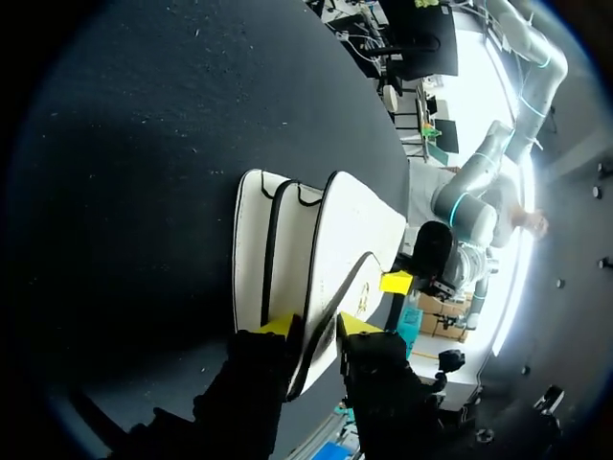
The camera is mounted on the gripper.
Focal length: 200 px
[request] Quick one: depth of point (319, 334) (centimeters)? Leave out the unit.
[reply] 9.8
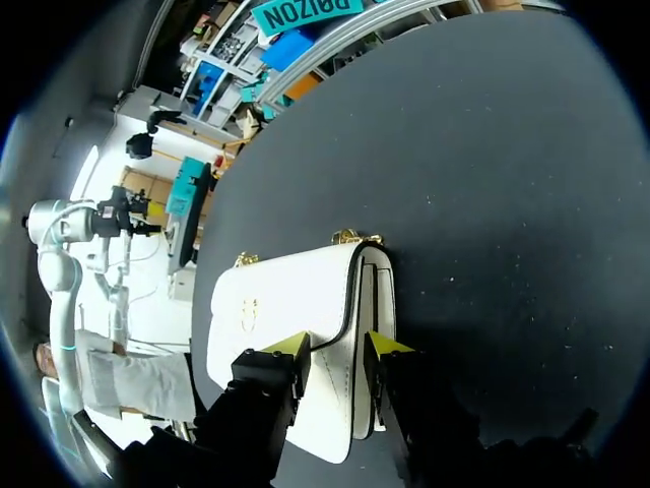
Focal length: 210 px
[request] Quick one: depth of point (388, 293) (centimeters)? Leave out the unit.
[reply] 13.6
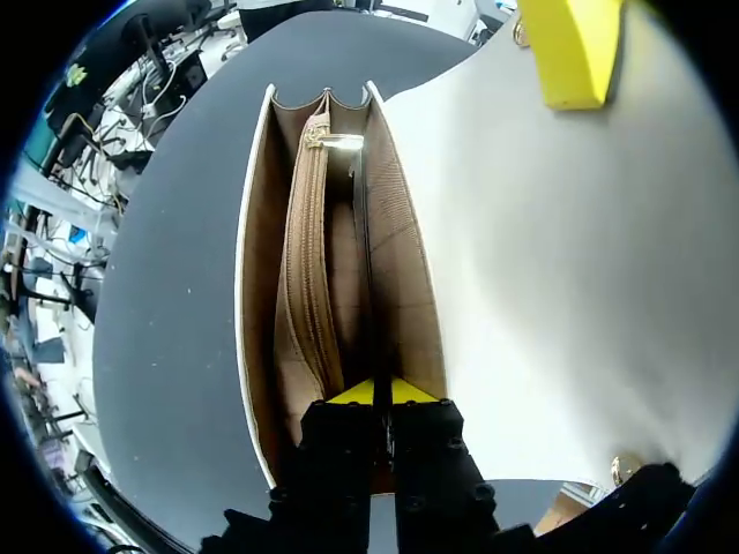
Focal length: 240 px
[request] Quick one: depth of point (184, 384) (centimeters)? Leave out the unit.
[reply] 15.3
